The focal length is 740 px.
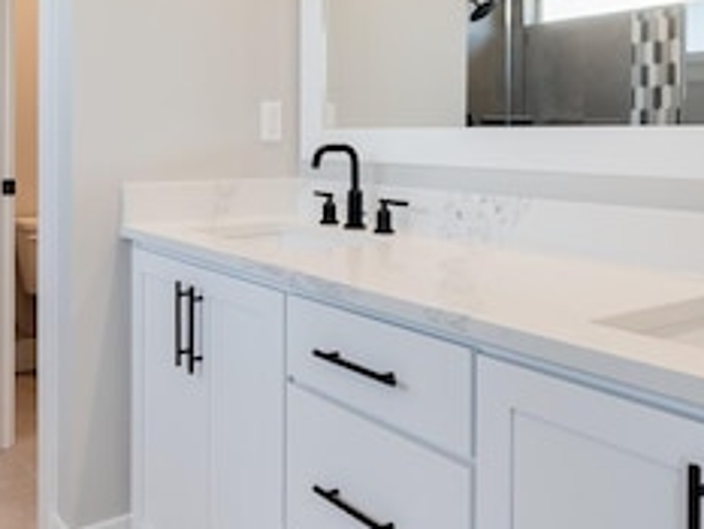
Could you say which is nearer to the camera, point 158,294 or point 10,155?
point 158,294

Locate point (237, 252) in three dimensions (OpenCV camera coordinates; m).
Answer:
(-0.24, -0.03, 1.46)

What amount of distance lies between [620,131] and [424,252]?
0.45 meters

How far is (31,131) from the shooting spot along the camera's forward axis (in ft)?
11.6

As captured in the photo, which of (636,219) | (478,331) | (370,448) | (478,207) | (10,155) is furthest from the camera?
(10,155)

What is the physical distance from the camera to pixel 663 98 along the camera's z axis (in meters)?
1.45

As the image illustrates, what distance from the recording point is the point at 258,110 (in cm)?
199

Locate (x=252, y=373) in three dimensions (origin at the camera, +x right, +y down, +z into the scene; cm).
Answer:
(-21, 20, 145)

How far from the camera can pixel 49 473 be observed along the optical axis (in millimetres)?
1883

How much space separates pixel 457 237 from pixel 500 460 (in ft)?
2.63

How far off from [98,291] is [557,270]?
3.46 feet

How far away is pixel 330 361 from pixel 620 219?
0.63 m

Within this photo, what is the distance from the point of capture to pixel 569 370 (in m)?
0.95

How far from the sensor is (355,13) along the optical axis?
6.41 feet

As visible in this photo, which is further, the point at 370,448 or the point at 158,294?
the point at 158,294

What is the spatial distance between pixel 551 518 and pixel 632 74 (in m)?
0.89

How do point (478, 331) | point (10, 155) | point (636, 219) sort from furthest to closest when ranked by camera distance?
point (10, 155) → point (636, 219) → point (478, 331)

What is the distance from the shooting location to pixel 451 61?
1.80 m

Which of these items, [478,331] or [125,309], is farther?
[125,309]

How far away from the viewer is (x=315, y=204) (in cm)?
208

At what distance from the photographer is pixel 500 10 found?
1.67m

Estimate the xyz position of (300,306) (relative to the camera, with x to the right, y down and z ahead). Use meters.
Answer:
(-0.10, 0.06, 1.33)

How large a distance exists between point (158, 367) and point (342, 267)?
596 mm
